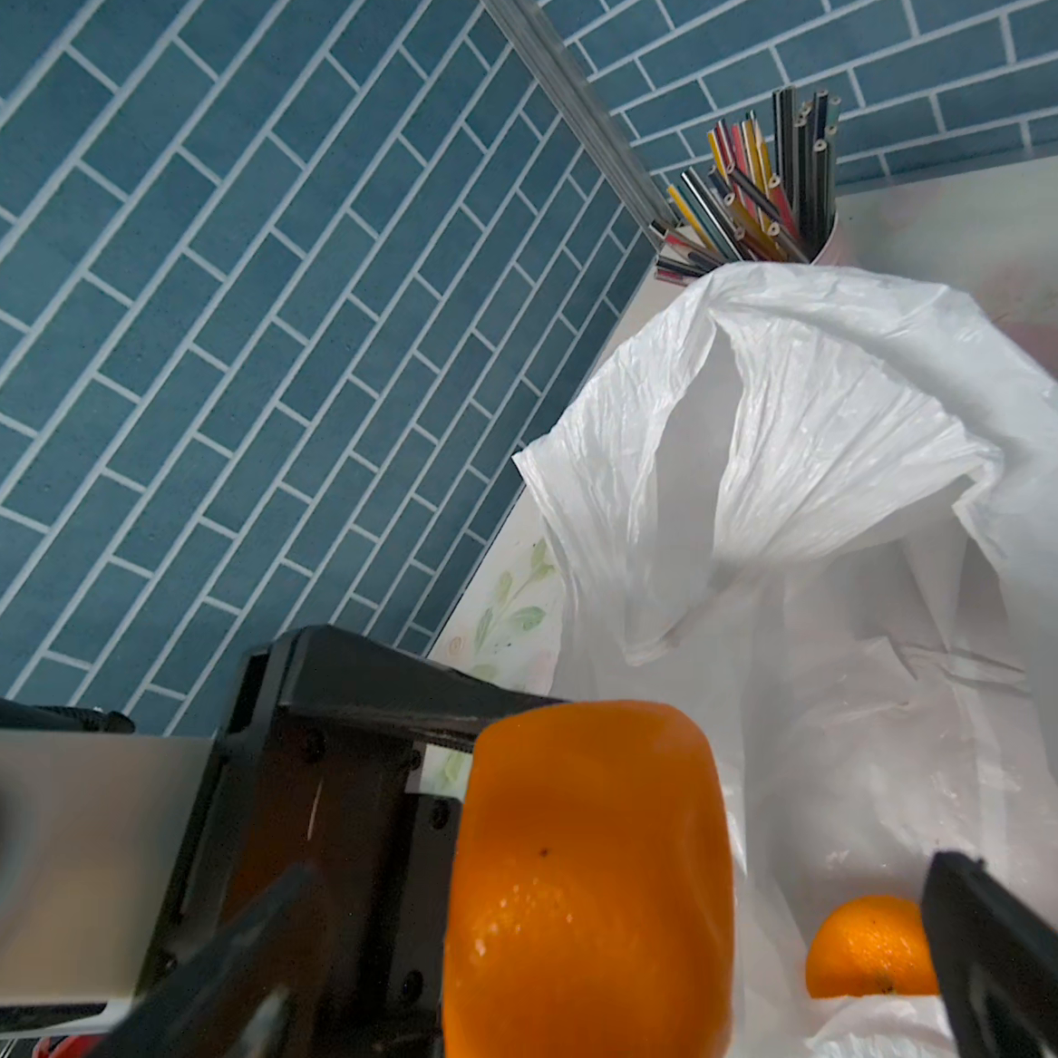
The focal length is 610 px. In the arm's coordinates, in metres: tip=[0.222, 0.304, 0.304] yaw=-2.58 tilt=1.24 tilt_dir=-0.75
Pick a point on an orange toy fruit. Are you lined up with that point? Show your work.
Orange toy fruit: at (871, 946)
Going straight down, the gripper lands at: (1004, 1005)
Gap right in the image: about -0.036 m
Gap up in the image: about 0.019 m
Image right, in the arm's axes = (cos(yaw), sin(yaw)) = (cos(-2.58), sin(-2.58)) = (-0.846, -0.533)
Image up, in the arm's axes = (-sin(yaw), cos(yaw)) = (0.533, -0.846)
Move = gap right * image right + gap up * image up = -0.036 * (-0.846, -0.533) + 0.019 * (0.533, -0.846) = (0.041, 0.003) m
New position = tip + move = (0.222, 0.304) + (0.041, 0.003) = (0.263, 0.307) m
Length of the move = sqrt(0.041^2 + 0.003^2) = 0.041 m
Lined up (within 0.02 m)? 0.041 >= 0.02, so no
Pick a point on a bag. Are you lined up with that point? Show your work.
Bag: at (956, 647)
Going straight down, the gripper lands at: (1004, 1005)
Gap right in the image: about 0.034 m, ignoring height (the point only appears left of the landing spot because of the viewpoint)
Gap up in the image: about 0.157 m
Image right, in the arm's axes = (cos(yaw), sin(yaw)) = (cos(-2.58), sin(-2.58)) = (-0.846, -0.533)
Image up, in the arm's axes = (-sin(yaw), cos(yaw)) = (0.533, -0.846)
Move = gap right * image right + gap up * image up = 0.034 * (-0.846, -0.533) + 0.157 * (0.533, -0.846) = (0.055, -0.151) m
New position = tip + move = (0.222, 0.304) + (0.055, -0.151) = (0.277, 0.153) m
Length of the move = sqrt(0.055^2 + (-0.151)^2) = 0.161 m
Lined up (within 0.02 m)? 0.161 >= 0.02, so no
